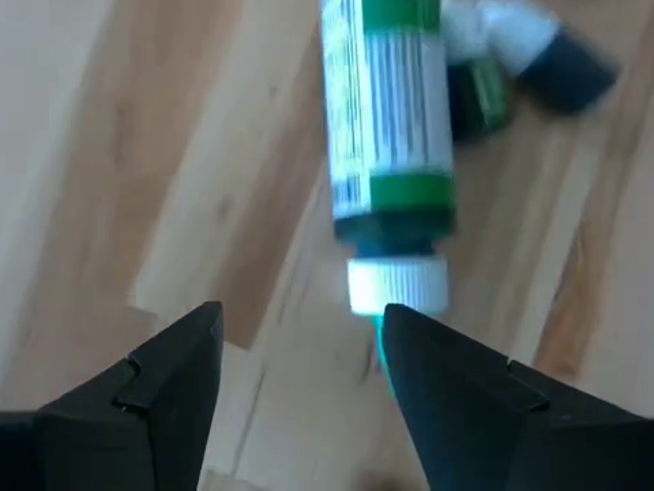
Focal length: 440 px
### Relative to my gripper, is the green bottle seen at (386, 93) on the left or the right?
Right.

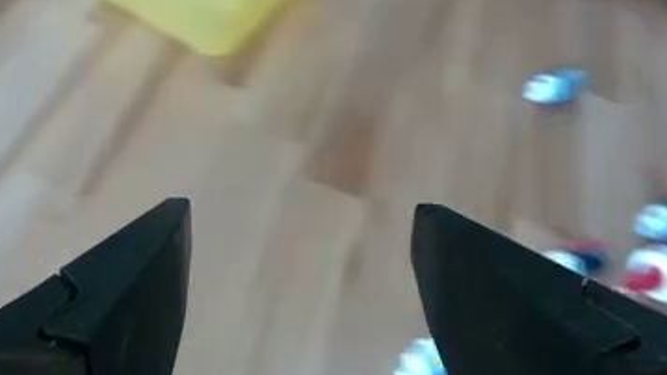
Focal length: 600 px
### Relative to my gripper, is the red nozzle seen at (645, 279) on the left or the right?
Right.

